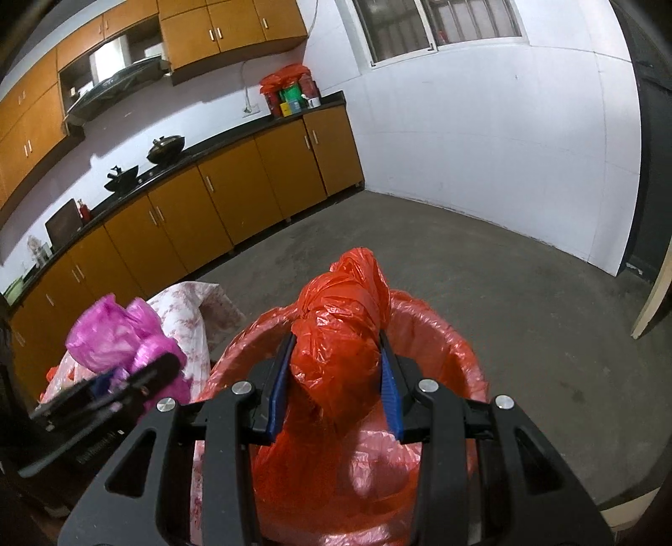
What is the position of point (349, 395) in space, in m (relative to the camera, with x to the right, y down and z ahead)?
(0.005, 0.049, 0.095)

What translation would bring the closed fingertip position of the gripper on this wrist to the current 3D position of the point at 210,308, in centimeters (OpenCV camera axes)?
(-31.8, 5.3, 46.6)

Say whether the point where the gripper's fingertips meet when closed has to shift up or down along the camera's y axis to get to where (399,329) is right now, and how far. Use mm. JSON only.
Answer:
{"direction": "down", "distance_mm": 29}

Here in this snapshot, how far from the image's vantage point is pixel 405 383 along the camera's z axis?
0.262ft

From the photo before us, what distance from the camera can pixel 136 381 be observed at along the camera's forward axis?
0.331ft

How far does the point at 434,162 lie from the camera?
1354 millimetres

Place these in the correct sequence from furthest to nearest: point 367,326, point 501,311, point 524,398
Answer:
point 501,311 → point 524,398 → point 367,326

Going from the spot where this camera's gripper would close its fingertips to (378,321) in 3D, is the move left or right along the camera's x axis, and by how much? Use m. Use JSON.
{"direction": "right", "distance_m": 0.019}

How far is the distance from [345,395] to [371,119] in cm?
186.9

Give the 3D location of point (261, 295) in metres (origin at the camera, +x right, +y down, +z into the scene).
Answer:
(-0.379, 0.112, 1.282)

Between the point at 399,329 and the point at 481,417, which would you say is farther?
the point at 399,329

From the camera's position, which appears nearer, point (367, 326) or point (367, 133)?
point (367, 326)

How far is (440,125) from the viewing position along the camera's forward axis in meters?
1.162

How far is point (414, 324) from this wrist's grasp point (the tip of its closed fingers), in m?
0.167

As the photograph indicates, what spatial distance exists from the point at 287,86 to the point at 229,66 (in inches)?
22.94

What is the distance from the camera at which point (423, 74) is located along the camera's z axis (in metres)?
1.028

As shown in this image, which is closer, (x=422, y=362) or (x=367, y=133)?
(x=422, y=362)

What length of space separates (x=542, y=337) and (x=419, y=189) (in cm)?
123.6

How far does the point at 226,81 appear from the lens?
1.590 metres

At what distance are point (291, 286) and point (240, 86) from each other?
5.926 feet

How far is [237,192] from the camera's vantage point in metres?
1.575

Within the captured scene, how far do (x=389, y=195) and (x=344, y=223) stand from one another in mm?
476

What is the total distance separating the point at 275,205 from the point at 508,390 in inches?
67.51

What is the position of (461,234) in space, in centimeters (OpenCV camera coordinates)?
(65.3, -19.8, 122.3)

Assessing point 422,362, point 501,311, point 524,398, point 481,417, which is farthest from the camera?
point 501,311

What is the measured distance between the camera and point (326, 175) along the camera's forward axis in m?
1.863

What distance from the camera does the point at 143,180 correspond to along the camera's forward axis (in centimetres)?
130.7
